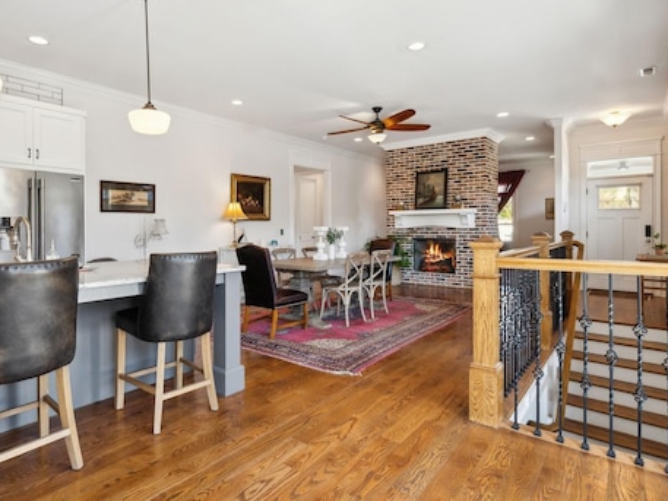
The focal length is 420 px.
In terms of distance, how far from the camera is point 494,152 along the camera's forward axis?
7.65 m

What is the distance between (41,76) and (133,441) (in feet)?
12.7

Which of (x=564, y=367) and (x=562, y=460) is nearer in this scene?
(x=562, y=460)

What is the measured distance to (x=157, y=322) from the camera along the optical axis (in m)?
2.24

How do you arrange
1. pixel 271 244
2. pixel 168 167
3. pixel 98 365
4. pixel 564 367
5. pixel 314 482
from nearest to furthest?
1. pixel 314 482
2. pixel 98 365
3. pixel 564 367
4. pixel 168 167
5. pixel 271 244

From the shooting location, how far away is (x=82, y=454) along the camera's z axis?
2010 millimetres

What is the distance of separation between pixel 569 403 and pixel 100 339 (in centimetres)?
442

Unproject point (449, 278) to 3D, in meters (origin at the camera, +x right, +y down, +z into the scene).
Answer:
(2.06, 0.49, 7.84)

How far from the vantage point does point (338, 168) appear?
326 inches

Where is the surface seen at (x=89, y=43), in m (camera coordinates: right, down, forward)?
(-2.14, -1.81, 3.40)

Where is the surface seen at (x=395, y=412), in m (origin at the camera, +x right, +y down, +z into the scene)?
(0.36, 0.99, 2.65)

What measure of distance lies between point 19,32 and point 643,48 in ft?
18.0

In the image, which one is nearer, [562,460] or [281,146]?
[562,460]

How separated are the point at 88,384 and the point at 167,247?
297 cm

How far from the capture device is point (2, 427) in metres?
2.16

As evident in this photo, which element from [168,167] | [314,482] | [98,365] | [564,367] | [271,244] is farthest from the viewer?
[271,244]

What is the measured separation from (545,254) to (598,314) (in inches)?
78.5

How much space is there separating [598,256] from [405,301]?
3376 mm

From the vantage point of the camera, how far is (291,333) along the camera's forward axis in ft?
14.3

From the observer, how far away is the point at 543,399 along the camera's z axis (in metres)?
4.16

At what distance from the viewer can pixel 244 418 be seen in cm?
249

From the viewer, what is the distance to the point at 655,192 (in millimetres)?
6620

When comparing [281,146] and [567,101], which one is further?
[281,146]
